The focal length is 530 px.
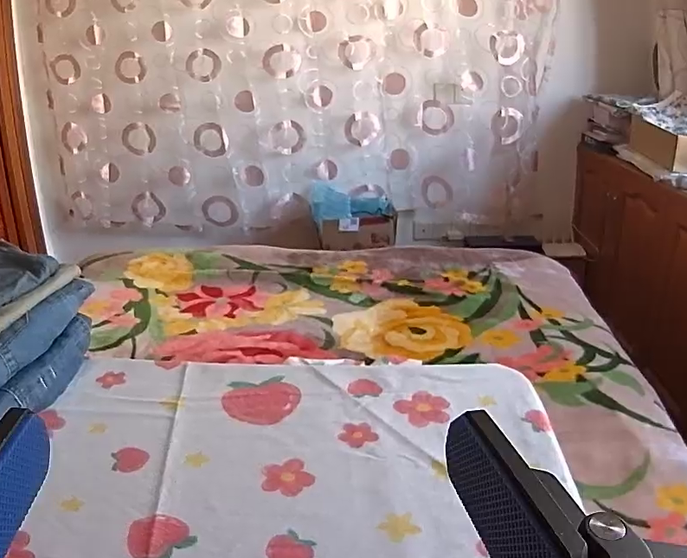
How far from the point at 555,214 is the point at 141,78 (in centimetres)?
186.0

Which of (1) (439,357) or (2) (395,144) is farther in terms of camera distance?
(2) (395,144)

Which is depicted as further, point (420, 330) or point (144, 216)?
point (144, 216)

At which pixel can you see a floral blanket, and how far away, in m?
(338,311), 1.275 m

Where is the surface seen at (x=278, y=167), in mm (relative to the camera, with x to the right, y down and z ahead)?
(-263, -460, 2207)

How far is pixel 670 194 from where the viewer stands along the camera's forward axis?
1.50 m

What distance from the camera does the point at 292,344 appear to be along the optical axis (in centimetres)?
112.2

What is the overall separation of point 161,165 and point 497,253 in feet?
4.70

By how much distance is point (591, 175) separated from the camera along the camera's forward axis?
2.06 m

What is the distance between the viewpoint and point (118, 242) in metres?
2.33

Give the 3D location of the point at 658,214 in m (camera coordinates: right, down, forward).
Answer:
(1.063, -0.206, 1.594)

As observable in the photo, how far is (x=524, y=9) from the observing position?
194.6 cm

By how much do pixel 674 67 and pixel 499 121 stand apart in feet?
2.59

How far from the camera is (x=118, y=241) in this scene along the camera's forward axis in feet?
7.64

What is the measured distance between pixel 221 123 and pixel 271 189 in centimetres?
34.6

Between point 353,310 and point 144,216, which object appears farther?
point 144,216

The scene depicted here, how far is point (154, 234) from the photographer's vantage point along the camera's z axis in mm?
2314

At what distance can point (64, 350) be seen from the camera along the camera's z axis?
1.825 ft
